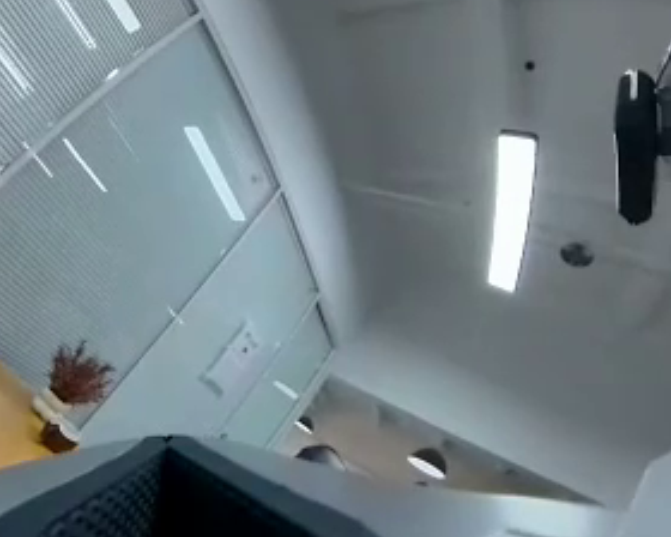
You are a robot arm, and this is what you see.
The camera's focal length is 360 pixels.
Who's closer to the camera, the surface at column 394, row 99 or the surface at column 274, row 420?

The surface at column 394, row 99

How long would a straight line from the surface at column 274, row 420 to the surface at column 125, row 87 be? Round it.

Around 9 feet

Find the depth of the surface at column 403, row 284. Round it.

Around 12 feet

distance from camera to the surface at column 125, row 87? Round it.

Around 4 feet

